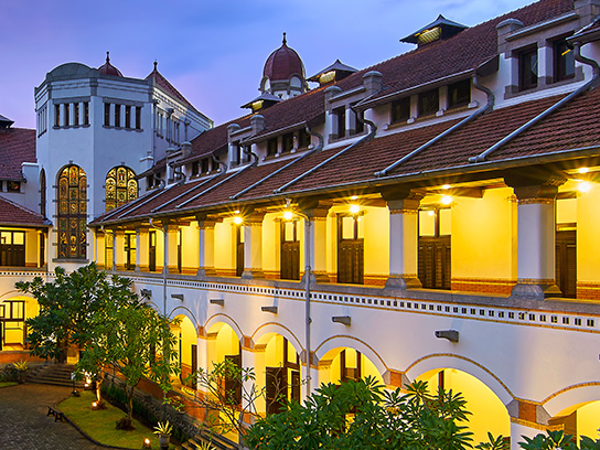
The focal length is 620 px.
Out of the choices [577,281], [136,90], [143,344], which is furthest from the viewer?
[136,90]

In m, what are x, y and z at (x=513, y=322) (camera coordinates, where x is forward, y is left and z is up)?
(14.80, -4.57, -2.18)

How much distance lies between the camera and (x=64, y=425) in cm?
2653

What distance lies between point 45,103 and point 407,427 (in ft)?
126

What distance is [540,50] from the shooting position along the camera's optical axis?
18323mm

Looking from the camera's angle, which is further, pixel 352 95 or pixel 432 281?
pixel 352 95

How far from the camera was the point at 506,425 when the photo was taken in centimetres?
2019

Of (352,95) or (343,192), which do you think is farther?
(352,95)

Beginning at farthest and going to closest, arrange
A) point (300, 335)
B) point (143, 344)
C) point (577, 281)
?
point (143, 344) > point (300, 335) > point (577, 281)

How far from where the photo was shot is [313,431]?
11993 mm

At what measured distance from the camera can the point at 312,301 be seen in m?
20.5

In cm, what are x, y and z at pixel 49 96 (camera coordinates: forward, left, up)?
(4138, 1779, 916)

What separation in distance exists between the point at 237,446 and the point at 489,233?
11.1 meters

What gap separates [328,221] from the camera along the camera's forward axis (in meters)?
22.2

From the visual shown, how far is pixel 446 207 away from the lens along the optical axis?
19.6m

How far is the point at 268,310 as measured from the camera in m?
22.3

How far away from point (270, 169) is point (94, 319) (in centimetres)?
1110

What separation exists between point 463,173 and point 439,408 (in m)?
5.79

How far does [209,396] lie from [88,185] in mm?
21979

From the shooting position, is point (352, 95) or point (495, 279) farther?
point (352, 95)

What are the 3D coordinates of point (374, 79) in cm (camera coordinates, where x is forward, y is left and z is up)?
(2307, -248, 518)

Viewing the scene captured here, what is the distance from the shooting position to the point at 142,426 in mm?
26817

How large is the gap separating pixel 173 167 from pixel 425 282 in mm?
21982
